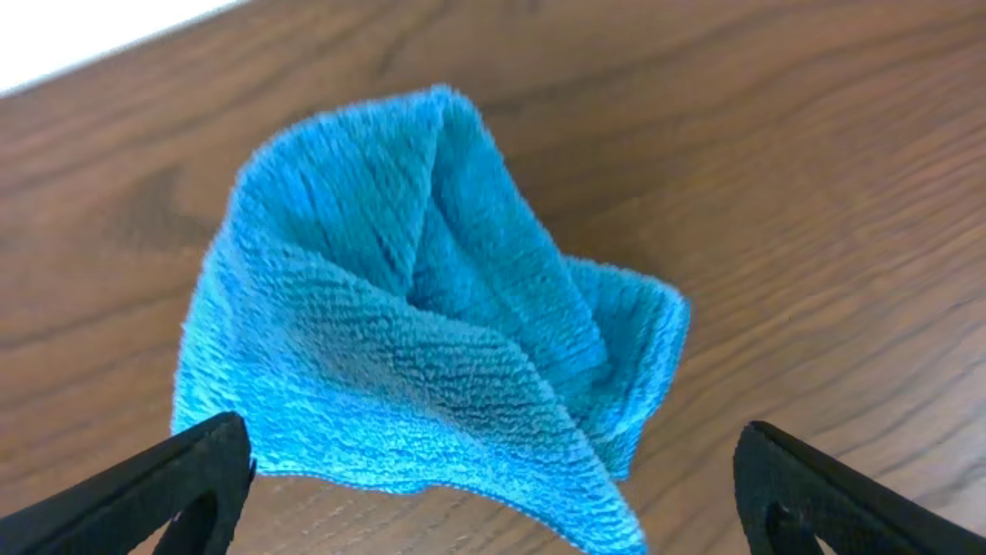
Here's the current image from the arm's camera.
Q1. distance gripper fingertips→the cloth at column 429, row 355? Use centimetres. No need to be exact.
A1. 4 cm

